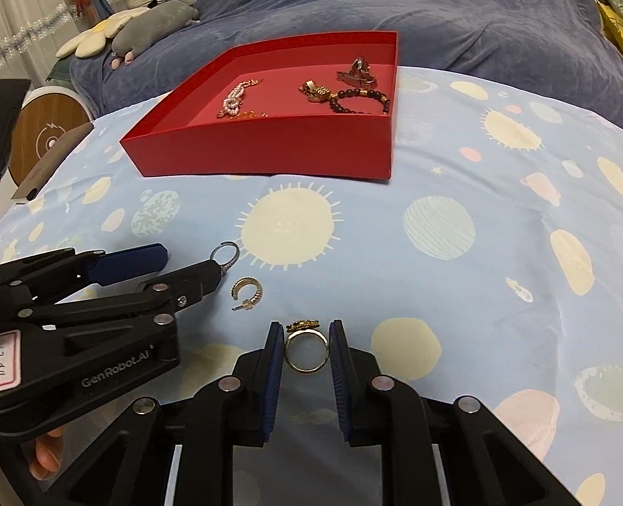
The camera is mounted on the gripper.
Prompt: Which is closer to where the photo was taken from, the spot at x=201, y=41 or the spot at x=374, y=86? Use a full sentence.
Response: Between the spot at x=201, y=41 and the spot at x=374, y=86, the one that comes first in depth is the spot at x=374, y=86.

Prompt: What's the camera's distance to the spot at x=350, y=116? Use a full sentence.
Response: The camera is separated from the spot at x=350, y=116 by 0.148 metres.

Prompt: Relative to the camera, is the spot at x=141, y=276 nearer than the spot at x=486, y=274?
Response: no

Prompt: Taking 0.061 metres as the threshold, is the spot at x=498, y=343 beyond it from the camera?
Response: yes

Prompt: The spot at x=515, y=264 — depth? Use a full sentence.
Response: Looking through the camera, the spot at x=515, y=264 is about 0.137 metres away.

Prompt: Give me the direct distance from the spot at x=350, y=116 to the spot at x=141, y=276. Use a full sentence.
Response: The spot at x=141, y=276 lies at a distance from the spot at x=350, y=116 of about 0.170 metres.

